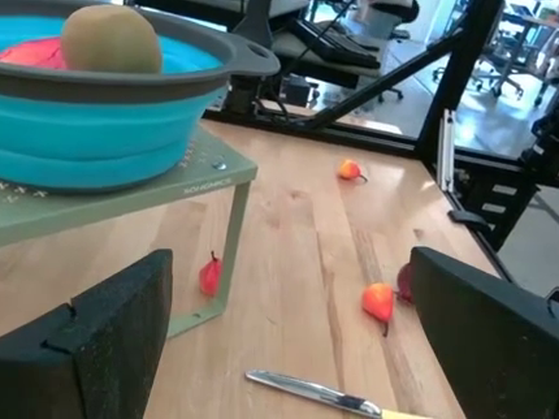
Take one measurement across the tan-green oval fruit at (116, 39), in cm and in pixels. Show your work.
Actual size ≈ 5.2 cm
Endpoints: (61, 39), (157, 39)
Size in the image = 157 - 61 = 96 px
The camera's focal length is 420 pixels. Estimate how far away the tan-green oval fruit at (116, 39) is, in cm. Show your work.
Depth = focal length × actual size / size in the image = 420 × 5.2 / 96 = 22.8 cm
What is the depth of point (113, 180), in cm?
23.2
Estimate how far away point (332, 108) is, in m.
0.780
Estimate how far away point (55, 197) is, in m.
0.233
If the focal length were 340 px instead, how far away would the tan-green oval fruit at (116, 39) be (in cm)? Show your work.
Depth = focal length × actual size / size in the image = 340 × 5.2 / 96 = 18.4 cm
